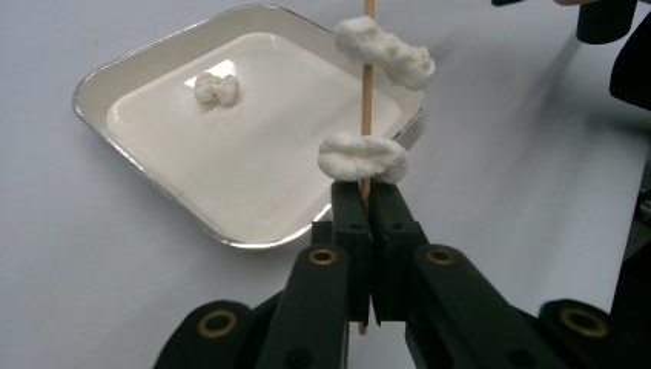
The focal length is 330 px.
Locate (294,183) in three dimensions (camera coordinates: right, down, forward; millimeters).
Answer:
(-16, -1, 170)

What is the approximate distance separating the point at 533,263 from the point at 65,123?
25.4cm

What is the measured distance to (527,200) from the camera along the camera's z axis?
0.592 feet

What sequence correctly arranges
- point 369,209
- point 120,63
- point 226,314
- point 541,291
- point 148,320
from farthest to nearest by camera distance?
point 120,63
point 541,291
point 148,320
point 369,209
point 226,314

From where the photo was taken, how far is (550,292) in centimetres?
15.0

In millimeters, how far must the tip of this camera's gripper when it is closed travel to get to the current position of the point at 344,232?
38

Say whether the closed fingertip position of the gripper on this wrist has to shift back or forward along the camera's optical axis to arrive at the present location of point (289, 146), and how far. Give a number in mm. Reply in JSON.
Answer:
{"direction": "forward", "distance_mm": 70}

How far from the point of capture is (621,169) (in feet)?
0.656

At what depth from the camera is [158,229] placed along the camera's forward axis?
0.151 meters

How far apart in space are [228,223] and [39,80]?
6.16 inches

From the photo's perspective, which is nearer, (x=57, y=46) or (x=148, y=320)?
(x=148, y=320)

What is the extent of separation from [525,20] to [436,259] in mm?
329

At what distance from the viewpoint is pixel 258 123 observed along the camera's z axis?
19.2 centimetres

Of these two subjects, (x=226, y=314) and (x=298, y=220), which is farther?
(x=298, y=220)

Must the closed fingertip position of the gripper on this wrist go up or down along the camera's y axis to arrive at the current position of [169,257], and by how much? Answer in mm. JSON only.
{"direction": "down", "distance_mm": 24}

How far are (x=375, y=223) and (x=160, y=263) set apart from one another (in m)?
0.105

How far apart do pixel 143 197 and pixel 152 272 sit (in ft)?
0.131

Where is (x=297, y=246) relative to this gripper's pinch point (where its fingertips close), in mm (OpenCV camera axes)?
(-23, 21, 39)

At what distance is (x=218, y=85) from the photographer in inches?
7.49

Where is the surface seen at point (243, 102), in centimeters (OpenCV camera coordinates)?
(-5.0, -5.0, 20.0)

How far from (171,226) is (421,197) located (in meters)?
0.124

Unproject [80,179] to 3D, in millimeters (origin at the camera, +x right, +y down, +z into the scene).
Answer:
(-120, -3, 162)

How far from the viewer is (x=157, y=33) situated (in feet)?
0.778

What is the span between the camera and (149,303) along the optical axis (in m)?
0.132

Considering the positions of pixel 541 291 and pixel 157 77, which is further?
pixel 157 77

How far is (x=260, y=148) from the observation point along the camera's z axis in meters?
0.181

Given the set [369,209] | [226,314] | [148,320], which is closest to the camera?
[226,314]
